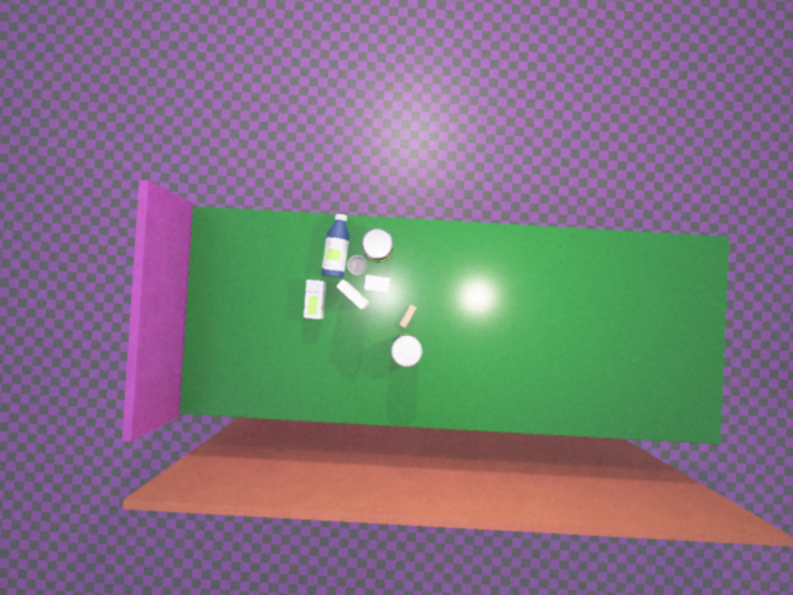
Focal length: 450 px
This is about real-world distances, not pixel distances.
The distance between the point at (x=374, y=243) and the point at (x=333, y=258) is 5 inches.
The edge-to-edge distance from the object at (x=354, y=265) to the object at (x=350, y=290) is 1 inch.
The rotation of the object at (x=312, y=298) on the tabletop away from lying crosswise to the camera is 85°.
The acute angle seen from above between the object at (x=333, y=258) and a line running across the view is 82°.
